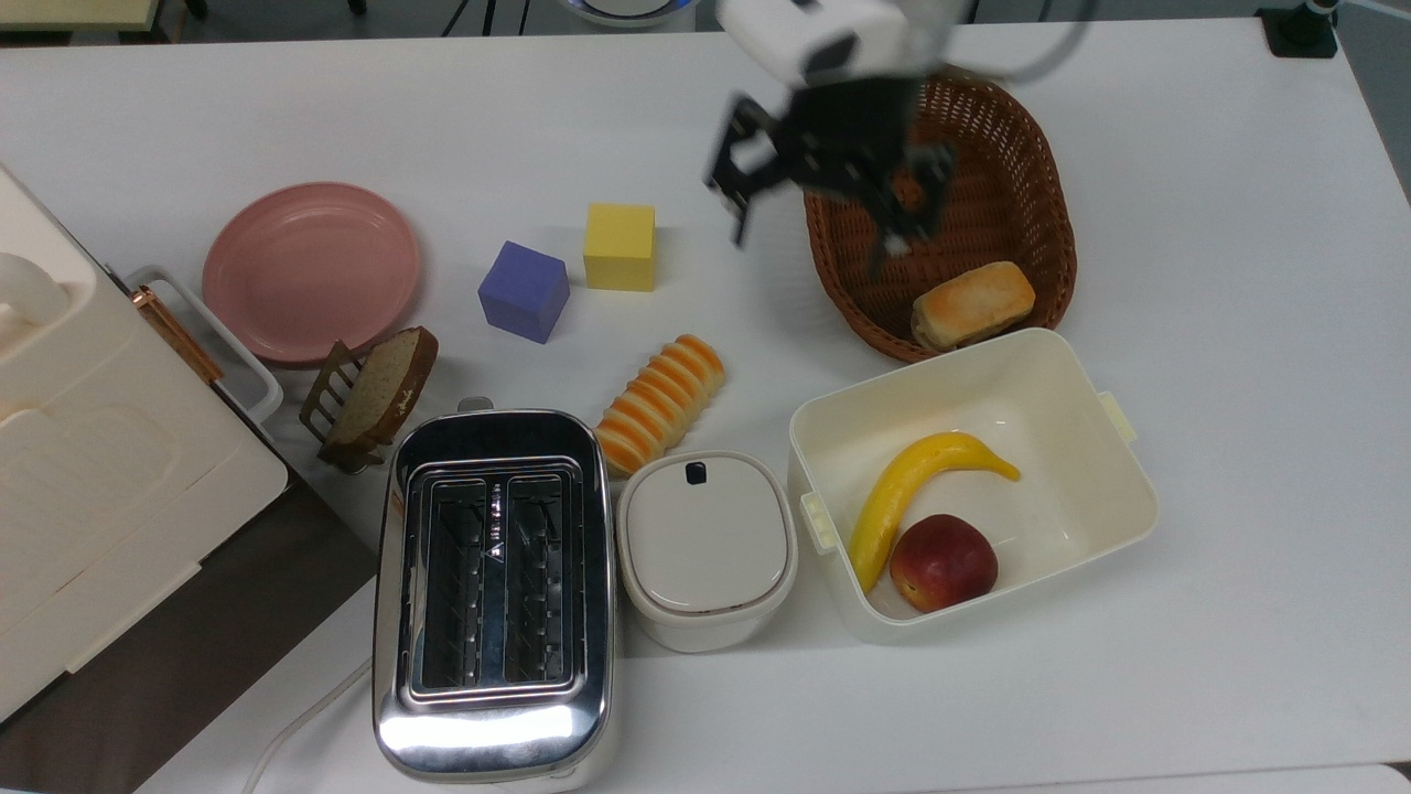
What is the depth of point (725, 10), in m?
0.505
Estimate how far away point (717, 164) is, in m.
0.617
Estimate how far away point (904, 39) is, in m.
0.500
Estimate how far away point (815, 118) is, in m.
0.554
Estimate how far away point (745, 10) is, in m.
0.492
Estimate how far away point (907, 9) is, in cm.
48.7
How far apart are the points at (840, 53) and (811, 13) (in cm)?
2.4
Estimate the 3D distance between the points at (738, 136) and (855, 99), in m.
0.088
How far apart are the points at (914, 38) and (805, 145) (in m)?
0.108
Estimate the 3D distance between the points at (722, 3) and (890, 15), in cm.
8.6
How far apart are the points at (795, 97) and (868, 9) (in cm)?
8.8
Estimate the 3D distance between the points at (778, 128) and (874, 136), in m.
0.065
